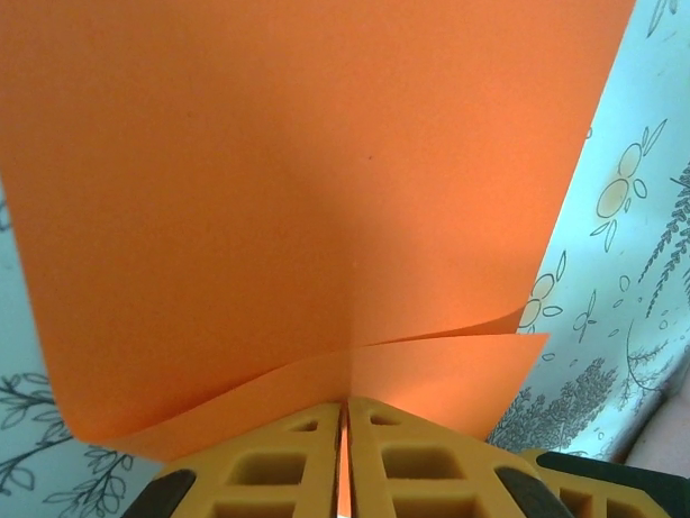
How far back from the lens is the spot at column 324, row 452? Around 69 millimetres
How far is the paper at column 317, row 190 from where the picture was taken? Around 66 millimetres
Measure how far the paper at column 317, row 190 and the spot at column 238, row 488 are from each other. Around 43 millimetres
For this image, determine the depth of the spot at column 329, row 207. Around 69 millimetres
